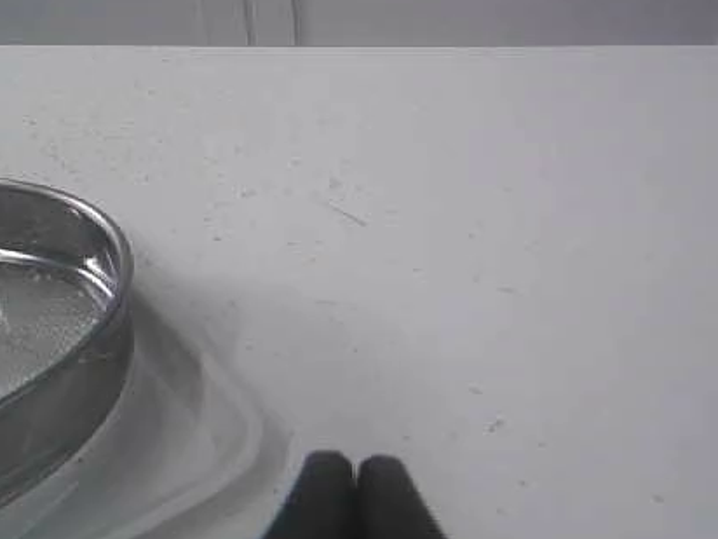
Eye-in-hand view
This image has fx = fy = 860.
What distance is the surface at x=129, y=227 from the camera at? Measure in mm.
The depth is 504 mm.
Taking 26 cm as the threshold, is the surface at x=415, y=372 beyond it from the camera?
yes
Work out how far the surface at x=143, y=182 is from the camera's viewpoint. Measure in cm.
I'd estimate 55.0 cm.
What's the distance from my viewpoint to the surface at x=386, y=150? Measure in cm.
Depth: 57.1 cm.
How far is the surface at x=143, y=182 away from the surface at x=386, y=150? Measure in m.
About 0.158 m apart.
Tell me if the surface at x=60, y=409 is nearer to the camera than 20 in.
yes
